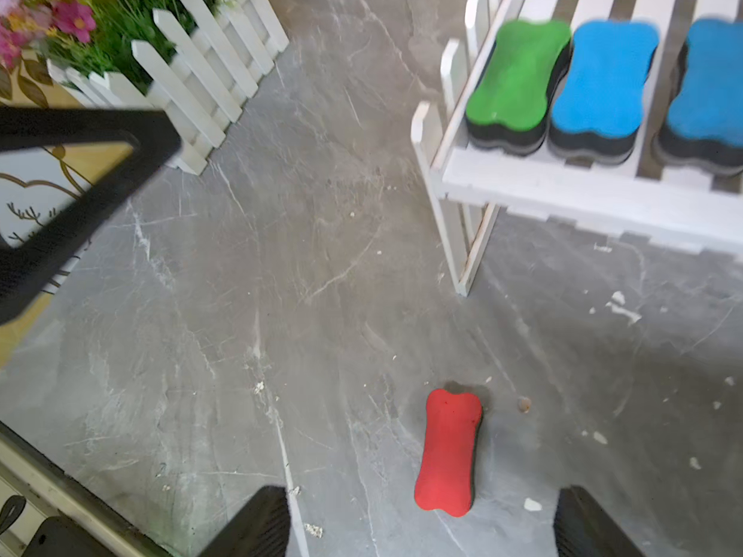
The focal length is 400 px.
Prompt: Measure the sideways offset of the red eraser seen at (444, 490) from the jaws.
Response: 1.8 cm to the right

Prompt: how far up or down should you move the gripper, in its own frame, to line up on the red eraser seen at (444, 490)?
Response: 13.7 cm down

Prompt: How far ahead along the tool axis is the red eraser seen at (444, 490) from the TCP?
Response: 10.9 cm

